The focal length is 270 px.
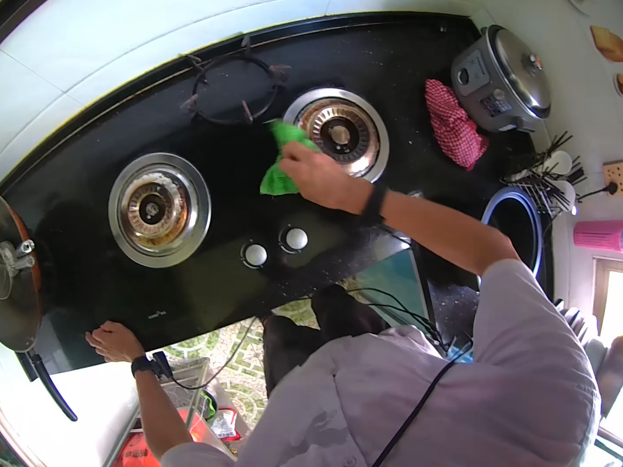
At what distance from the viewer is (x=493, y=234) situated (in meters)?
0.30

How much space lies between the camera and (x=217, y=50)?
456 millimetres

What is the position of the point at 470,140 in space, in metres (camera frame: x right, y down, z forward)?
(0.390, -0.220, 0.540)

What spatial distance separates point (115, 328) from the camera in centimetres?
43.9

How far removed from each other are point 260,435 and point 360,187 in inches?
14.83

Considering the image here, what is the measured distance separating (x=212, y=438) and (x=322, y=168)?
46.16 inches

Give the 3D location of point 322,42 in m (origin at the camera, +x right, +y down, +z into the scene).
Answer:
(0.037, -0.453, 0.521)

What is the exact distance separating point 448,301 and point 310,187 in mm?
490

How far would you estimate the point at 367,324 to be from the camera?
583 mm

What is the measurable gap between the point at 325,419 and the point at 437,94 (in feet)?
2.27

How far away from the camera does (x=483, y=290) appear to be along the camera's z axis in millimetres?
277

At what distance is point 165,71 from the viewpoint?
44.2 cm

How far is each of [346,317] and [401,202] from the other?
34.5 cm

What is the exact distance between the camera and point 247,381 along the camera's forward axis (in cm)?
129.7

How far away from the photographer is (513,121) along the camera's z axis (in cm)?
50.2

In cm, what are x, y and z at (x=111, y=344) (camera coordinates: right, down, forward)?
(-42.3, 24.8, 42.4)

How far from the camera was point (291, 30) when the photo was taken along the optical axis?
484 millimetres
